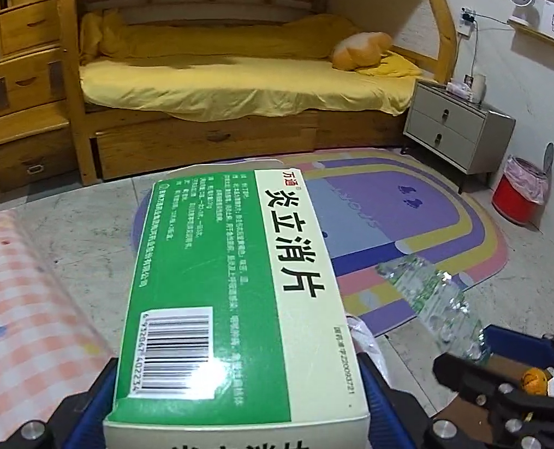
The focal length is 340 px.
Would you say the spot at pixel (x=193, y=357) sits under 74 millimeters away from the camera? no
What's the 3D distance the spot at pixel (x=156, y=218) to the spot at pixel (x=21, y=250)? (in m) around 0.256 meters
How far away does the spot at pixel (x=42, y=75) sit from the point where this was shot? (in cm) around 108.3 centimeters
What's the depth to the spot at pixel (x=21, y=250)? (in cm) around 28.3 centimeters
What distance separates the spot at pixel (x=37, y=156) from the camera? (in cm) around 107.3 centimeters
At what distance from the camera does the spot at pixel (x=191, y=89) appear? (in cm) around 111.8 centimeters
